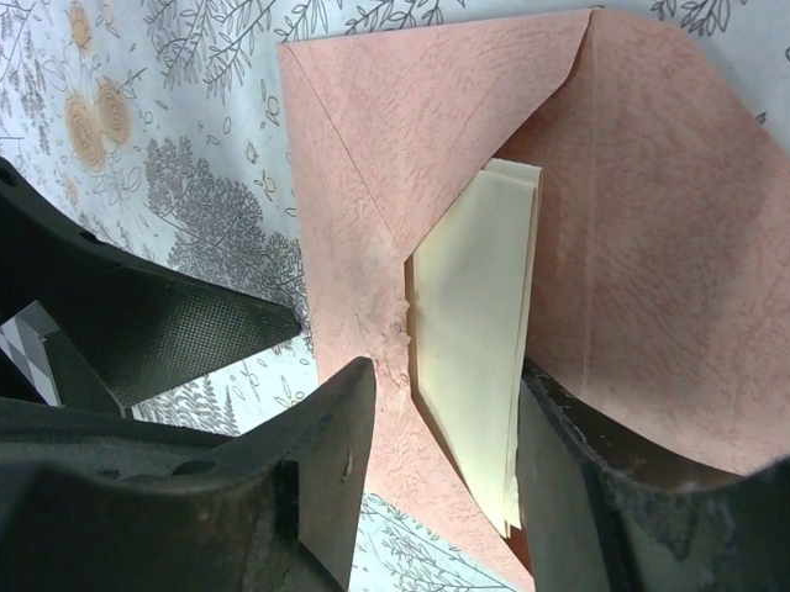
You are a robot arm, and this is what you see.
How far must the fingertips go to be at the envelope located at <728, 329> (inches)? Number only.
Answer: 2.9
